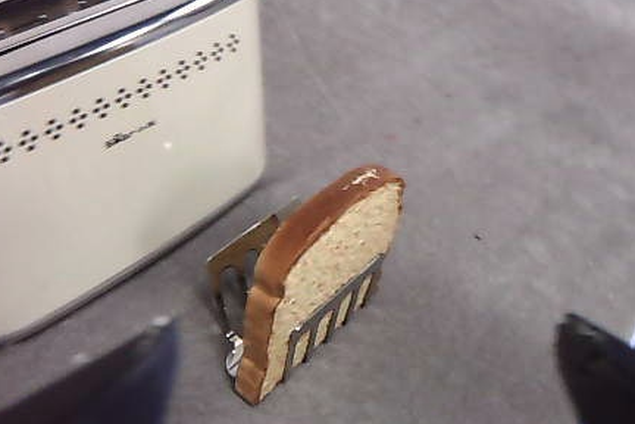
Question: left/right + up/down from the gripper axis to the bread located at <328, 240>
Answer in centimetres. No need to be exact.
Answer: 2 centimetres left, then 6 centimetres down

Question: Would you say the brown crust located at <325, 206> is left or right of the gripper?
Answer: left

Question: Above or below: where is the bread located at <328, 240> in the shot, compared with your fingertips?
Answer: above

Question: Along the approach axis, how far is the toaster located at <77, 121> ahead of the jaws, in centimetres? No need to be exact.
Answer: about 23 centimetres

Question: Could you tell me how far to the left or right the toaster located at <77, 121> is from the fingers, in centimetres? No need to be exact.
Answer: 15 centimetres left

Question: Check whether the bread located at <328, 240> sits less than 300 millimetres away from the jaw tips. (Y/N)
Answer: Y

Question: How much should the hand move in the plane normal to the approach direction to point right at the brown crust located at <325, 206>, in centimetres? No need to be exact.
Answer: 2 centimetres left, then 4 centimetres down

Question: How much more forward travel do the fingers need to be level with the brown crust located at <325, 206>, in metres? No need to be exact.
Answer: about 0.18 metres

